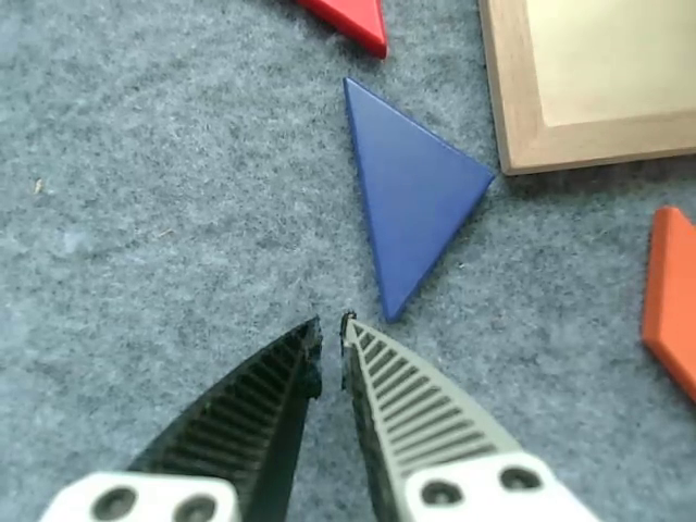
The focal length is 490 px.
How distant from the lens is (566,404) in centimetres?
13.0

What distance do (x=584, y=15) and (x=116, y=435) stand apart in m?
0.170

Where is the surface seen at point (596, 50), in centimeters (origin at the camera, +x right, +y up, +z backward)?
(6.7, 5.7, -13.2)

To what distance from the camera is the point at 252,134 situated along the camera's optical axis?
13.8cm

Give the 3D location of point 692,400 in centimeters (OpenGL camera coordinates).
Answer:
(9.0, -3.6, -12.8)

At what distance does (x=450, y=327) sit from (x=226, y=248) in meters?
0.065

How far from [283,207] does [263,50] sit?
45mm

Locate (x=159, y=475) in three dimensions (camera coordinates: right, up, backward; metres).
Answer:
(-0.028, -0.032, -0.074)

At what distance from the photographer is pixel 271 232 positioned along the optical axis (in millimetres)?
136

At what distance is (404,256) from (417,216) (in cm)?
1.1

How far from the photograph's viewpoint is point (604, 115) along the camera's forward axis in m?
0.128

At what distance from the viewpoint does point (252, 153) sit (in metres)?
0.137

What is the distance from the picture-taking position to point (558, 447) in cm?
12.9

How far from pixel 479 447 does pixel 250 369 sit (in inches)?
1.96

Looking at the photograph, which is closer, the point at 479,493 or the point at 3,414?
the point at 479,493

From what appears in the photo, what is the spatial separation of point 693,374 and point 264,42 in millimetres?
141

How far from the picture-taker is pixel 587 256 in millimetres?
132

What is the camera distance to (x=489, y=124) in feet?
0.444

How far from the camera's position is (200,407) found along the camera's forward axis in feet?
0.304

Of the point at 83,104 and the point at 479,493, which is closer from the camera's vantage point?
the point at 479,493

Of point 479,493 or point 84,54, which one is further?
point 84,54
